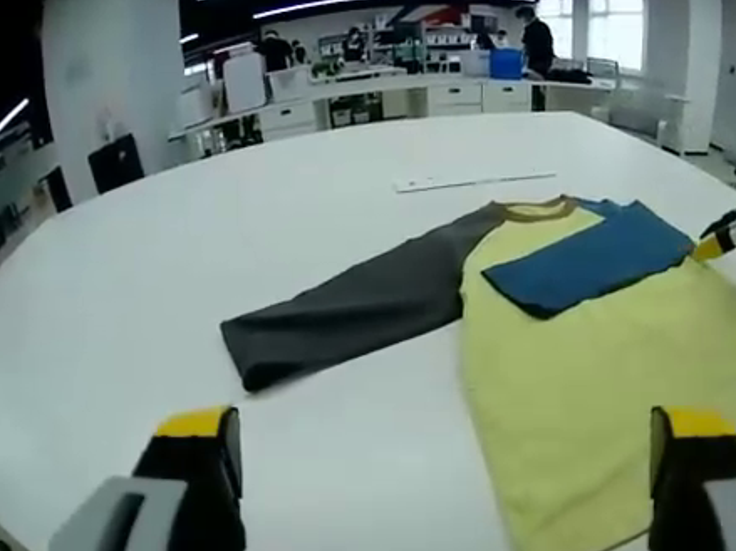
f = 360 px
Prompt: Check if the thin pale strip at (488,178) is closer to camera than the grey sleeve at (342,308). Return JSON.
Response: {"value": false}

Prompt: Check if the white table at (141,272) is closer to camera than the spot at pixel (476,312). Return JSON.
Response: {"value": false}

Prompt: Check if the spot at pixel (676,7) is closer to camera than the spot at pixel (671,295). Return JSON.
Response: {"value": false}

